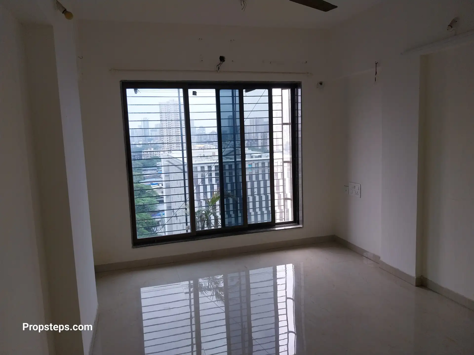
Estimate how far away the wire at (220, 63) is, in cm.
408.8
